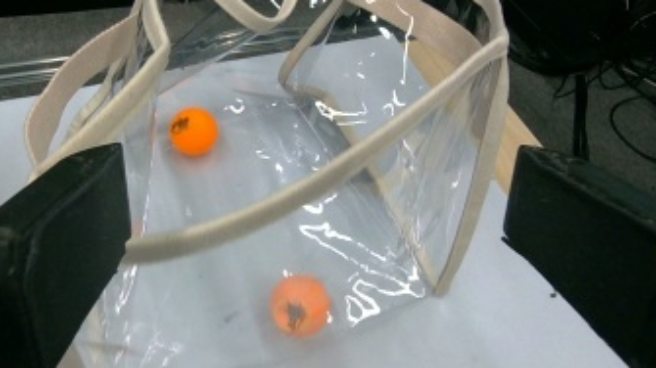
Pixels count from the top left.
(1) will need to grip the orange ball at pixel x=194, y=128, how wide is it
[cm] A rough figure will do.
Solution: 4
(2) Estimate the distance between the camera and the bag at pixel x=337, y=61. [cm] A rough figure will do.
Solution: 45
